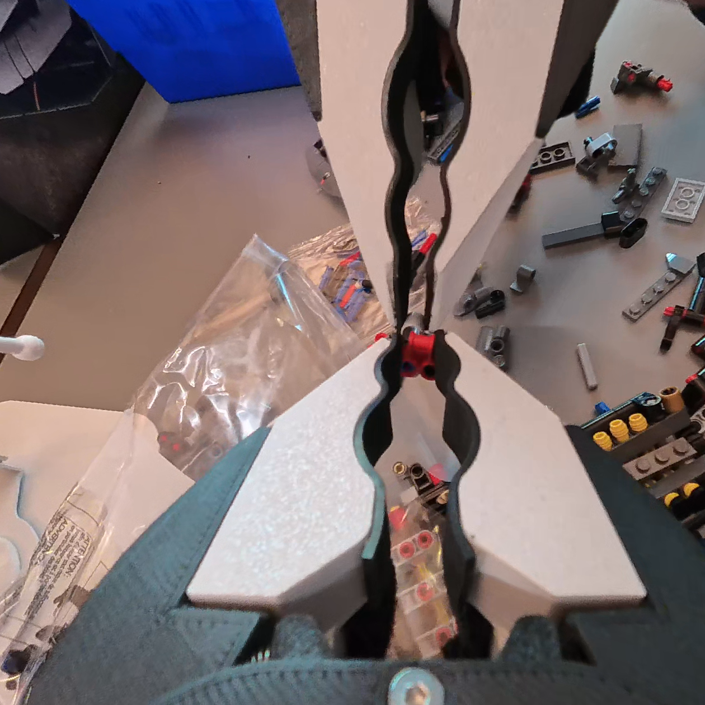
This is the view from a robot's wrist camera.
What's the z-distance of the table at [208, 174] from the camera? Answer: 392 mm
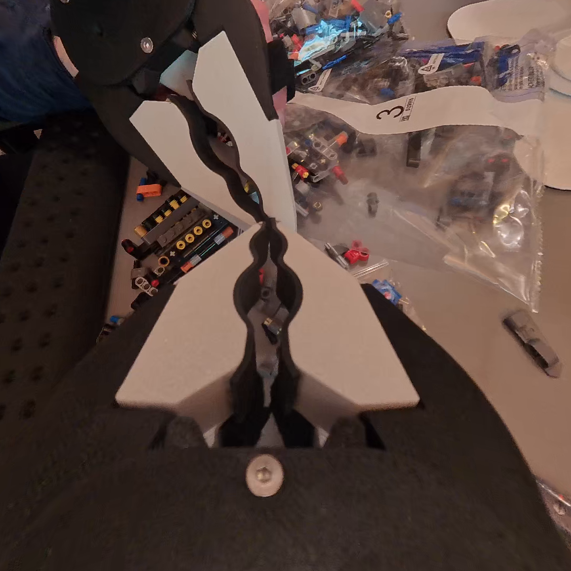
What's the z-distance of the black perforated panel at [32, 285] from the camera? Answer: 237 mm
